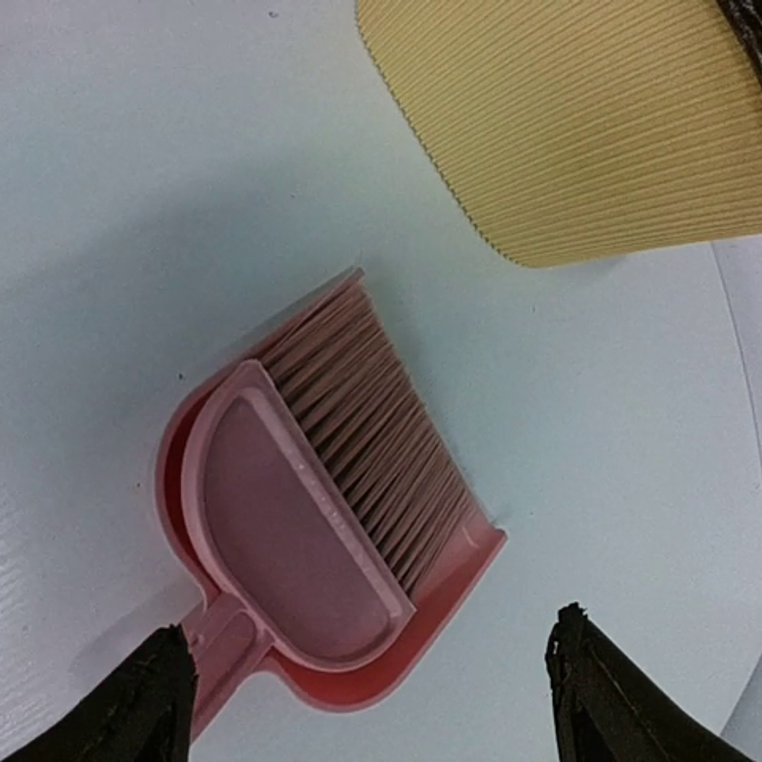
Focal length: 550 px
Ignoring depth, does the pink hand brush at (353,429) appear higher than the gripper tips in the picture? Yes.
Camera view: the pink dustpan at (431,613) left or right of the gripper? Right.
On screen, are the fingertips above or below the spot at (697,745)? Above.
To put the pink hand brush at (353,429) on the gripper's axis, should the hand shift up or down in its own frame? Down.
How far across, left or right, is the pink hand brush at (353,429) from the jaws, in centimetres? Left 0.6 centimeters.
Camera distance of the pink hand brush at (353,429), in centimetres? 20.8 centimeters.
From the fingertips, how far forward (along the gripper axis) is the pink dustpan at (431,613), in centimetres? 8.9 centimeters.
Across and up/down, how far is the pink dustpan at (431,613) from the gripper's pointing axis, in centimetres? Right 2.6 centimeters; down 9.5 centimeters.
